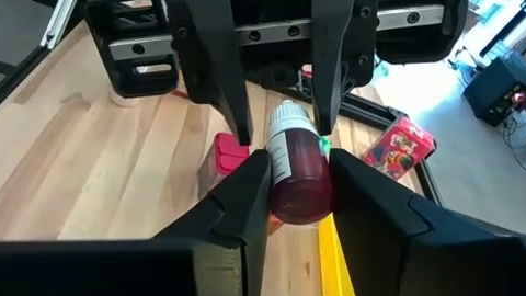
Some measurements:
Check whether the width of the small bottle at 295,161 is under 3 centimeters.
yes

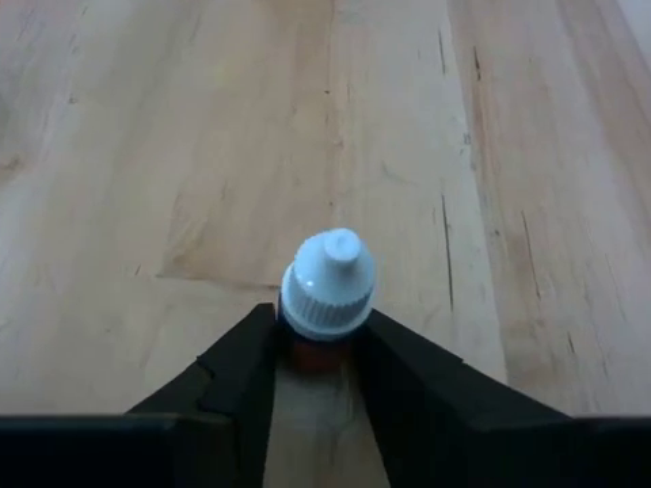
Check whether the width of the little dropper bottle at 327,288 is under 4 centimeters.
yes

